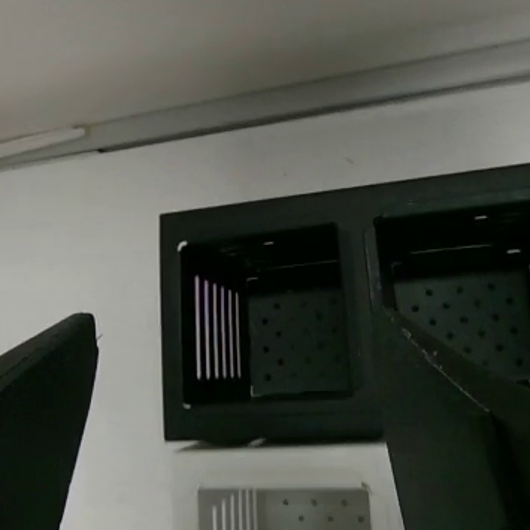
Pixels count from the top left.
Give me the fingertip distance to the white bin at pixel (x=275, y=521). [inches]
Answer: 9.6 inches
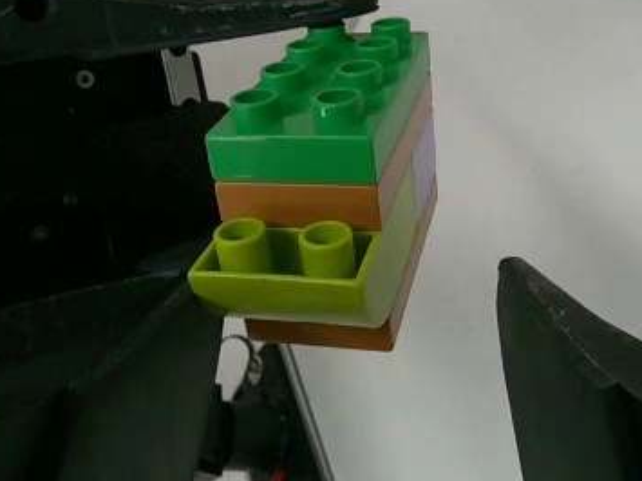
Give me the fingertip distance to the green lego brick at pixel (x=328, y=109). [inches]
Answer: 1.6 inches
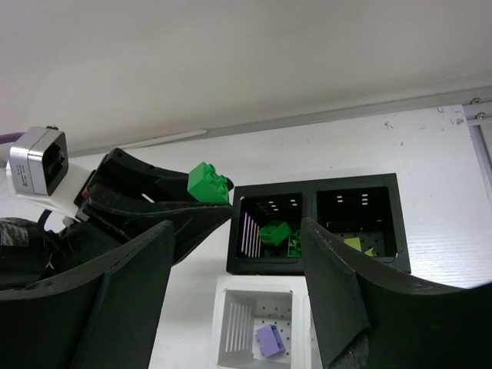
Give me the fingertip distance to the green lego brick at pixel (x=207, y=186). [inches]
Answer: 4.8 inches
